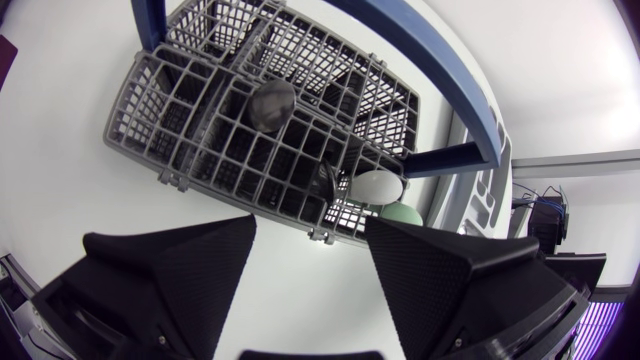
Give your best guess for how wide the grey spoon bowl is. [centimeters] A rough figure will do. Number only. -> 3
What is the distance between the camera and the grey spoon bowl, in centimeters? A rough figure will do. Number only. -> 12
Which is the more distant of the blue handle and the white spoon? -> white spoon
